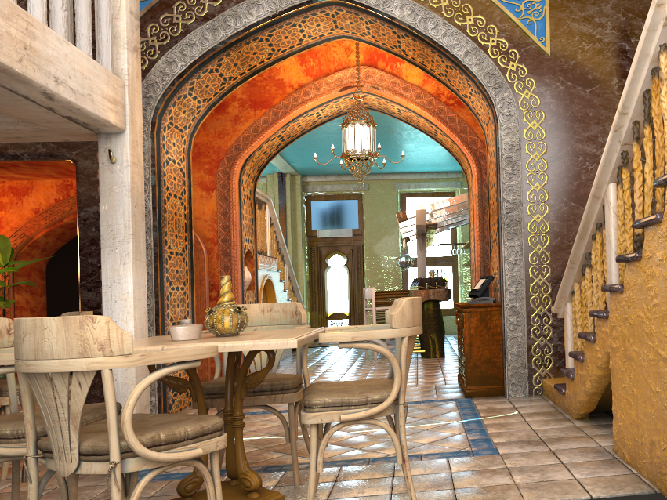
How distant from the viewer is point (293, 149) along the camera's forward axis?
605 inches

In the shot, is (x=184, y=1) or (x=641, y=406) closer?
(x=641, y=406)

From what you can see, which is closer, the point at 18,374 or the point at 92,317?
the point at 92,317

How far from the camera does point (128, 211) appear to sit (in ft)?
17.8

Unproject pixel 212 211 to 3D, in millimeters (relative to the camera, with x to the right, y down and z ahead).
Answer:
(-1758, -569, 10867)

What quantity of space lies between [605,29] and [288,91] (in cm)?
517

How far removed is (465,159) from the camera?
424 inches

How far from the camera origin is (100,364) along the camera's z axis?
2.86m

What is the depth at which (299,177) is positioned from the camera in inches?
723

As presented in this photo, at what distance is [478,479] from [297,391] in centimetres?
132

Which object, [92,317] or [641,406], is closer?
[92,317]

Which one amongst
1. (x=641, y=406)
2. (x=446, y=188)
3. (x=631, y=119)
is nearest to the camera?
(x=641, y=406)

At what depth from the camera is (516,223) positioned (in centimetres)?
706

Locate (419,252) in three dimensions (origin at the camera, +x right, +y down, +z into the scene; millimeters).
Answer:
(1645, 47, 12927)

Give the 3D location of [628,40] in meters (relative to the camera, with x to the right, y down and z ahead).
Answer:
(3.24, -2.39, 7.11)

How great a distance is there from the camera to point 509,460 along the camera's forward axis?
173 inches

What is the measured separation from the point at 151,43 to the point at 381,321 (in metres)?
11.1

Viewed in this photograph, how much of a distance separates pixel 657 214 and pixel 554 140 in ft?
13.1

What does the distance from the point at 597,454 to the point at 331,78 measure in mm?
7706

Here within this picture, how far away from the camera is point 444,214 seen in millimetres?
12944

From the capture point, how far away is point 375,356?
40.2 ft

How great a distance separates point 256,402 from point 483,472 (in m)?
1.52

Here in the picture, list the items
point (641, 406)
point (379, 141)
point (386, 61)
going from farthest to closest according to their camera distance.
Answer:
point (379, 141) > point (386, 61) > point (641, 406)
